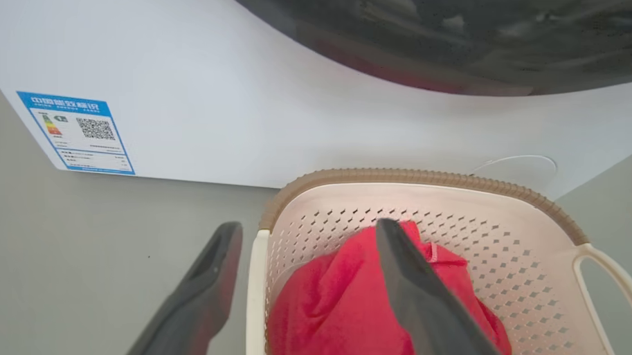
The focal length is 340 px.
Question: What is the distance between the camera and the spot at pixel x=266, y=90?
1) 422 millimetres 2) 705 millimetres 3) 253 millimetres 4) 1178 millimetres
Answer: 3

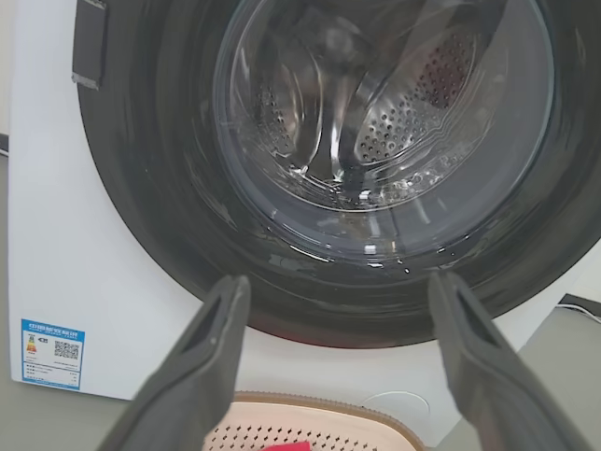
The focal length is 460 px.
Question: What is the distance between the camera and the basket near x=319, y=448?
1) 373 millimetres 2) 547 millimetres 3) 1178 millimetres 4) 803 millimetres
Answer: 2

